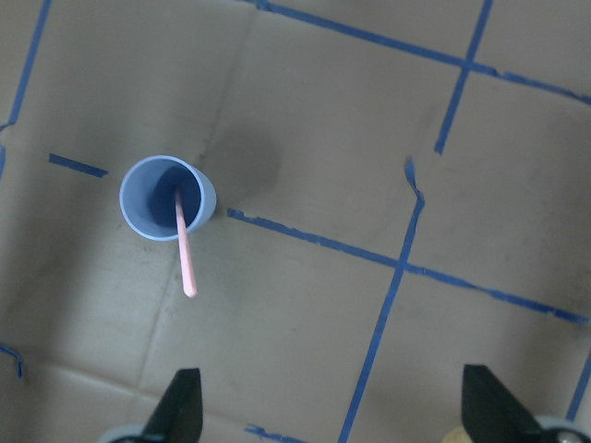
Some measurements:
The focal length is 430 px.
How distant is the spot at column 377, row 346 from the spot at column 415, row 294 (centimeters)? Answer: 7.4 centimetres.
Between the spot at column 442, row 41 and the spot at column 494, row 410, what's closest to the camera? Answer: The spot at column 494, row 410.
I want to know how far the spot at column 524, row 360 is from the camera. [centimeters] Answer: 48.1 centimetres.
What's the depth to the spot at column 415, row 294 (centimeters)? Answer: 48.5 centimetres.
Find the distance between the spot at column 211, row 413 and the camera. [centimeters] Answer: 50.3 centimetres.
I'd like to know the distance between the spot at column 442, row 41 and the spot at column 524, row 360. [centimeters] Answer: 37.1 centimetres.
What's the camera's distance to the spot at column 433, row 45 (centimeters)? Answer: 47.5 centimetres.
